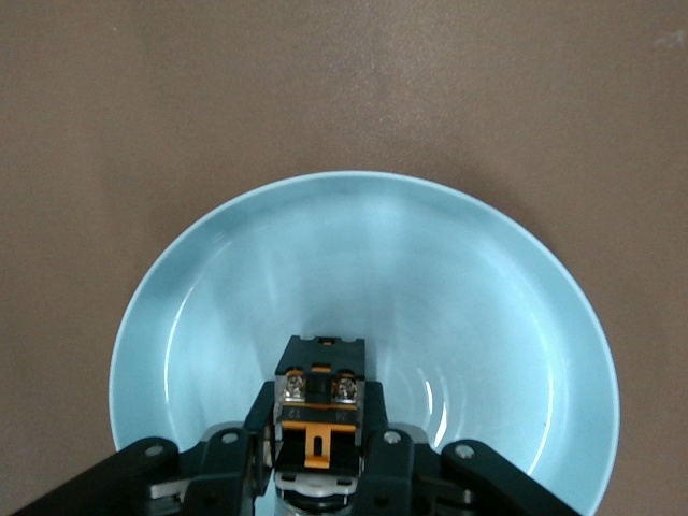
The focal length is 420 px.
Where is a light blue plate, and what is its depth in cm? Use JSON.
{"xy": [488, 349], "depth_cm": 16.0}
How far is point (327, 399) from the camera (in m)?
0.134
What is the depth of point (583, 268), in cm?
15.6
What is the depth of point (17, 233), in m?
0.167
